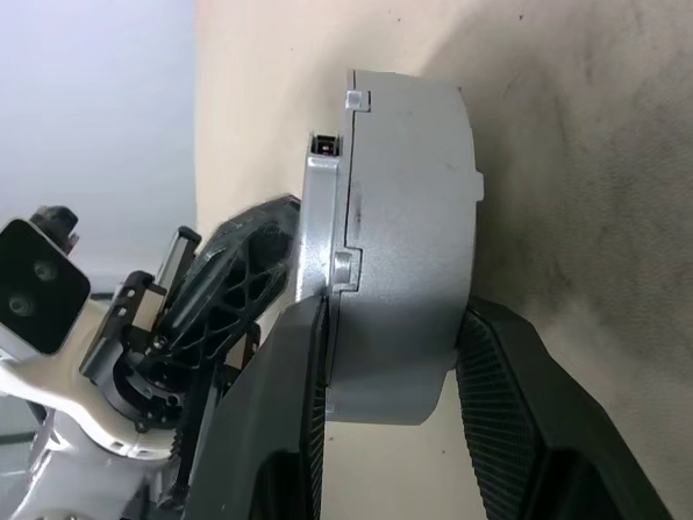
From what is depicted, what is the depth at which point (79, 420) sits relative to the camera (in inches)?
6.59

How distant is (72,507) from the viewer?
0.198 m

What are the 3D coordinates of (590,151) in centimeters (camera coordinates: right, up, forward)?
(5.2, 2.3, 9.7)

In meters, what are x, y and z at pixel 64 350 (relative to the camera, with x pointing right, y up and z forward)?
(-0.101, -0.033, 0.161)

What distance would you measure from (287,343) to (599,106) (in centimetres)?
7.9

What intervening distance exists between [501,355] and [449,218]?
0.089 ft

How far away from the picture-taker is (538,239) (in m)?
0.109

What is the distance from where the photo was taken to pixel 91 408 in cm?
16.3

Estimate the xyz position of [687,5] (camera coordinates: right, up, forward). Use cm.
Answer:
(5.8, 4.3, 7.8)

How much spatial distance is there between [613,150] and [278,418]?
0.270ft

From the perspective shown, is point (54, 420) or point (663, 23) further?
point (54, 420)

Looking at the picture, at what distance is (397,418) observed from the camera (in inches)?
3.96

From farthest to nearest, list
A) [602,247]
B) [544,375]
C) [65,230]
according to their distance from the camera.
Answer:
[65,230]
[602,247]
[544,375]

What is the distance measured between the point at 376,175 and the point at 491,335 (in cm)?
3.6

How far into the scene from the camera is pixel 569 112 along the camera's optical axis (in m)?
0.101

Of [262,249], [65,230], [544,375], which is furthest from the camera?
[65,230]

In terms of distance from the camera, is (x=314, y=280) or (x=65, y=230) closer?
(x=314, y=280)

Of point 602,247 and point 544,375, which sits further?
point 602,247

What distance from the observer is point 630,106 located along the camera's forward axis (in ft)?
0.290

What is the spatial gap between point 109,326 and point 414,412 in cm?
10.9

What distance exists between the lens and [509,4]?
4.56 inches

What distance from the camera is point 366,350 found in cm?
8.9

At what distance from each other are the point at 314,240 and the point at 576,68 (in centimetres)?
6.8
